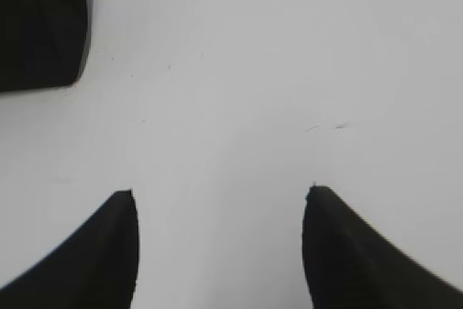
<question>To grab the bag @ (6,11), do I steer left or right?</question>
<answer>left</answer>
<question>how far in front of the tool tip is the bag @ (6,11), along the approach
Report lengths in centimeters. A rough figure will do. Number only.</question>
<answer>28</answer>
